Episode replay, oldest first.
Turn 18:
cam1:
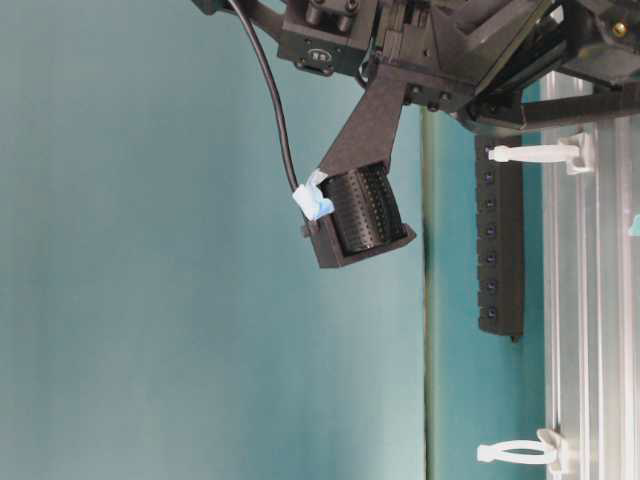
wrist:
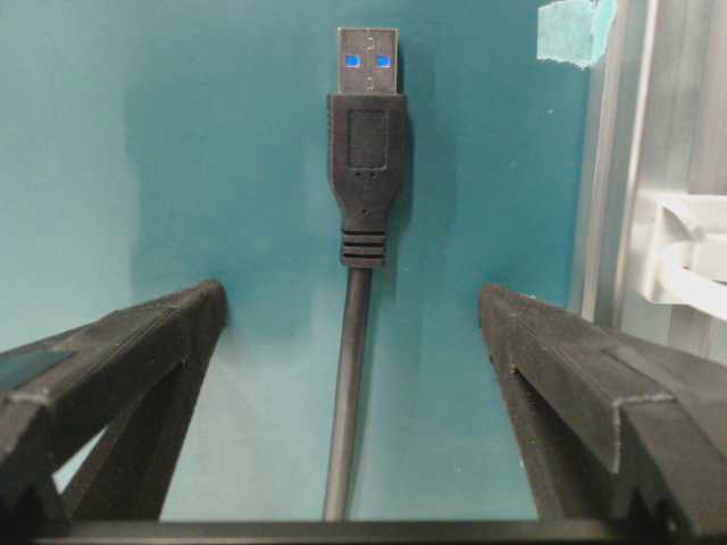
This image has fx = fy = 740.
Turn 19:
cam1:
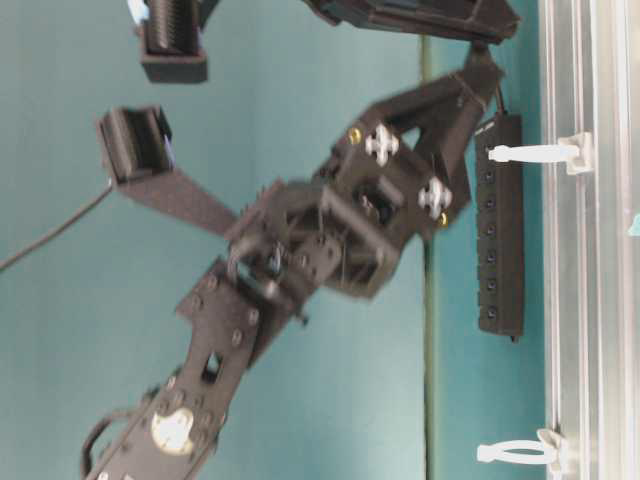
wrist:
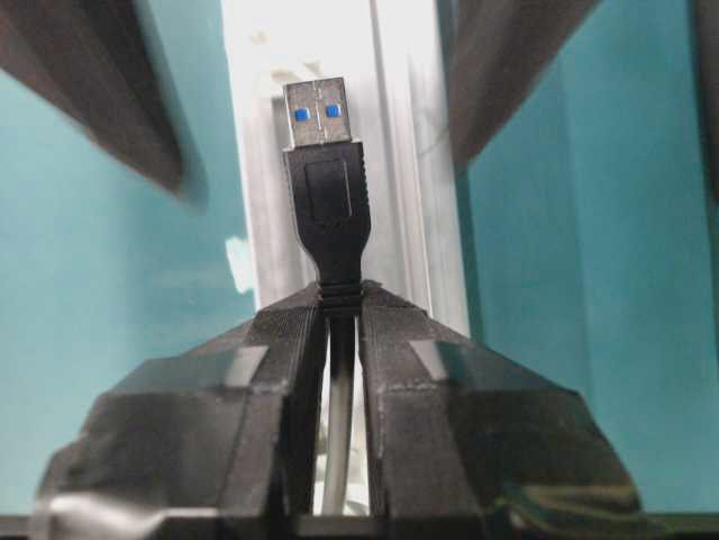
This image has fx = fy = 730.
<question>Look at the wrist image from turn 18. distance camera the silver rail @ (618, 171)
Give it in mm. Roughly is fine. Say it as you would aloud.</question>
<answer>One hundred thirty-five millimetres.</answer>
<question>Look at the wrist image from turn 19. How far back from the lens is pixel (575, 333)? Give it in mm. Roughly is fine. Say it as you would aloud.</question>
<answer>Two hundred thirty-six millimetres.</answer>
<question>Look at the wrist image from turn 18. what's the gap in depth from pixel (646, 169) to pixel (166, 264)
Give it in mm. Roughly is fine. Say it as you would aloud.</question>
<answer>Thirty-one millimetres.</answer>
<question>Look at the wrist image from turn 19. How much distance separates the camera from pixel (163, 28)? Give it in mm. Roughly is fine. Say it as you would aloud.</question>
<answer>Two hundred twenty-three millimetres.</answer>
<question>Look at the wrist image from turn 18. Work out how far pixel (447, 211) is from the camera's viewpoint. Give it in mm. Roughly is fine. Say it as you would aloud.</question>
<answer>One hundred fifty-seven millimetres.</answer>
